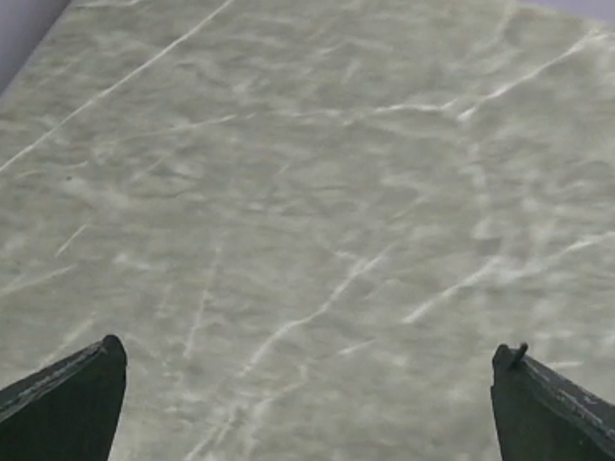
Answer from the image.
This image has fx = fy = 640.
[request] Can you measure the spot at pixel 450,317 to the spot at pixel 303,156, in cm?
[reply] 15.4
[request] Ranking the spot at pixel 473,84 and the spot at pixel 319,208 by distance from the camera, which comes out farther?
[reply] spot at pixel 473,84
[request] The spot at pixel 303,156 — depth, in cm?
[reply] 45.3
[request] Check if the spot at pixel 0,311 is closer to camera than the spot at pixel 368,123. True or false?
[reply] true
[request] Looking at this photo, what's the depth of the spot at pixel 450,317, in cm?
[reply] 38.6
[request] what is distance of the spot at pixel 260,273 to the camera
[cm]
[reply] 39.7
